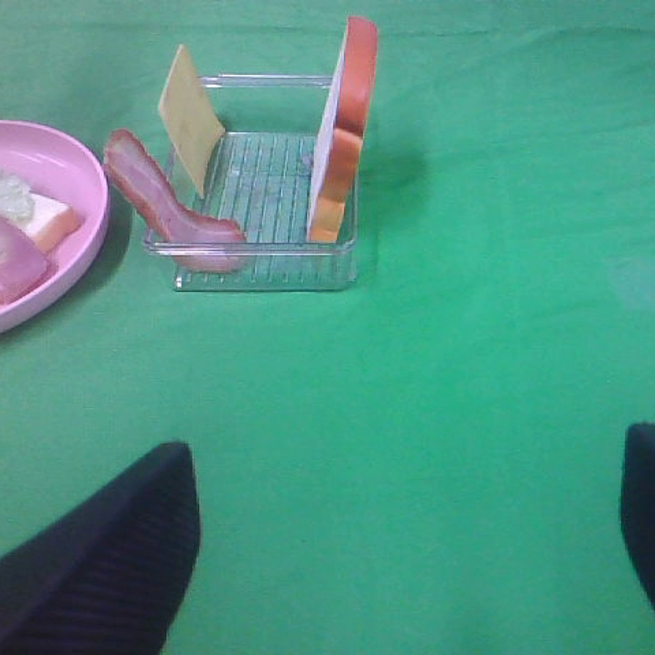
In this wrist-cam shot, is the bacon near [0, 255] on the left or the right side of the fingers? Left
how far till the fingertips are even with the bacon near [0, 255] 0.325 m
